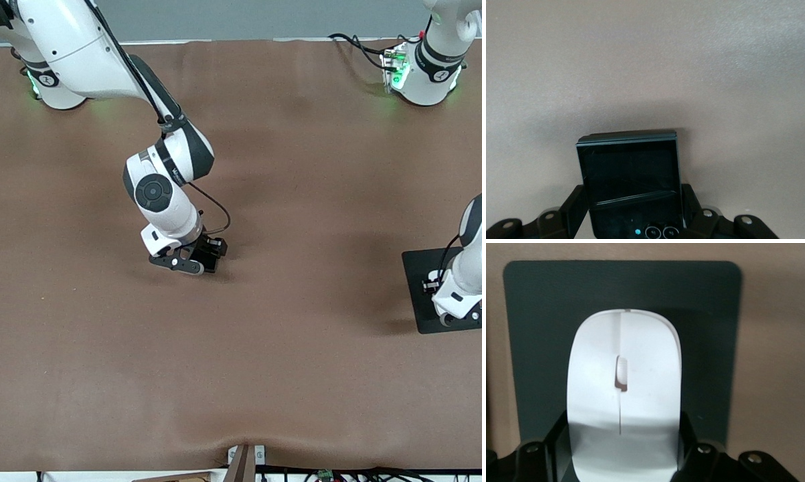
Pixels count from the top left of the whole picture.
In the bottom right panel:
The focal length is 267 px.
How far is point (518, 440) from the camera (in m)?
0.22
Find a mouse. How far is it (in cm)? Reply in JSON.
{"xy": [623, 391], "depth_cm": 13.7}
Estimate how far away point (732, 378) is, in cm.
17.7
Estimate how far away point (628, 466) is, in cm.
14.8
